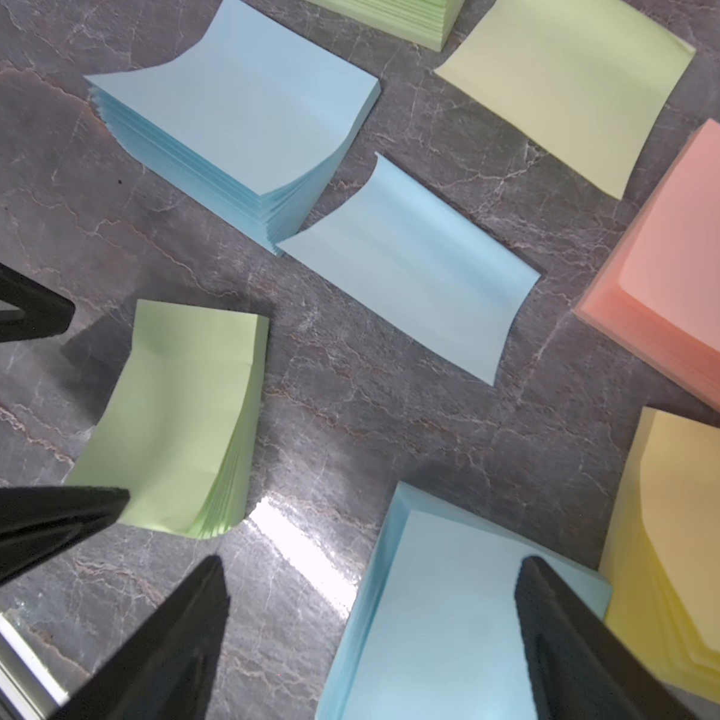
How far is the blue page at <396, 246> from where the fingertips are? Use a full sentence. The gap from the gripper tips to the blue page at <396, 246> is around 111 millimetres.
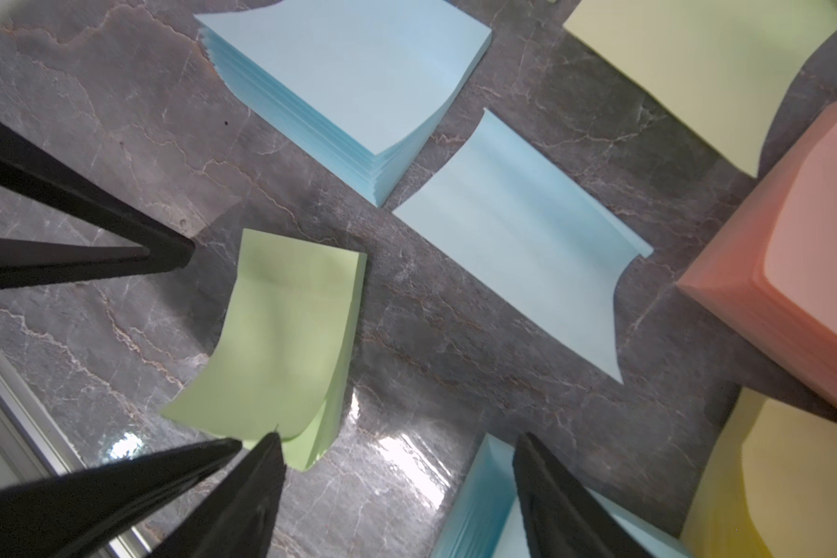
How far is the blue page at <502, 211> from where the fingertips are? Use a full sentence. The gap from the gripper tips to the blue page at <502, 211> is around 92 millimetres.
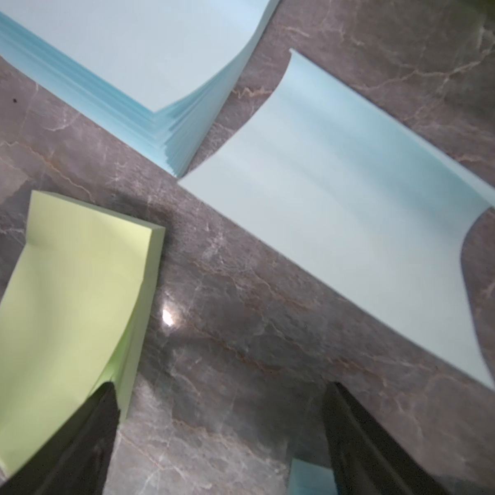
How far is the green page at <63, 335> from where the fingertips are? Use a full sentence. The gap from the gripper tips to the green page at <63, 335> is around 58 millimetres.
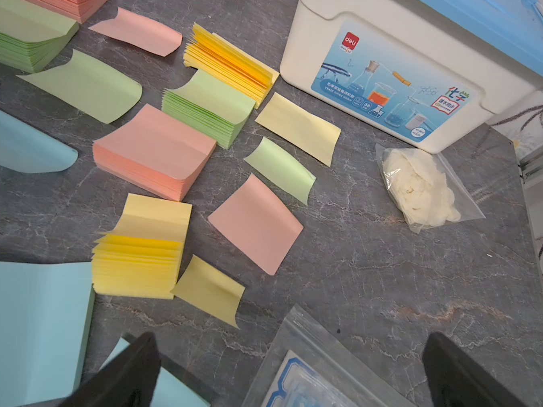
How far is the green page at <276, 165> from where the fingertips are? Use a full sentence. The gap from the gripper tips to the green page at <276, 165> is around 239 millimetres.
